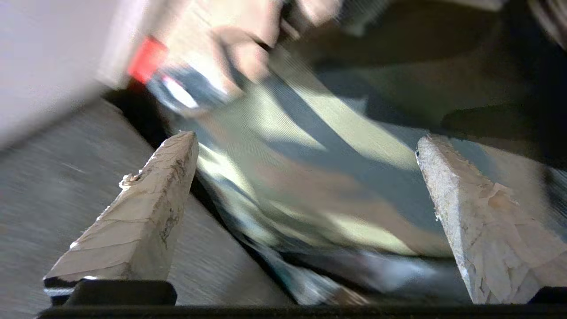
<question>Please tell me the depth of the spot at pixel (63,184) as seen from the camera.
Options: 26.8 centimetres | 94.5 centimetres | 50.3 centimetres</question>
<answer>50.3 centimetres</answer>
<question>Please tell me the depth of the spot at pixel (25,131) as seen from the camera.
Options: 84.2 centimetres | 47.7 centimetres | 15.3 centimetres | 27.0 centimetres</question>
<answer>47.7 centimetres</answer>
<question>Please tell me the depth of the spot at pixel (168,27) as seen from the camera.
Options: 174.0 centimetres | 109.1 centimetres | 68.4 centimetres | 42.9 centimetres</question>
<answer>42.9 centimetres</answer>
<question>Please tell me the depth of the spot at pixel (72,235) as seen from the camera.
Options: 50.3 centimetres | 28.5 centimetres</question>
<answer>50.3 centimetres</answer>
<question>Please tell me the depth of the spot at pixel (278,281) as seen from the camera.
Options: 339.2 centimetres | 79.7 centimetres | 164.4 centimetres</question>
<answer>79.7 centimetres</answer>
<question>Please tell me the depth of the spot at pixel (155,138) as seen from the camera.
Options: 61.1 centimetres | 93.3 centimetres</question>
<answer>61.1 centimetres</answer>
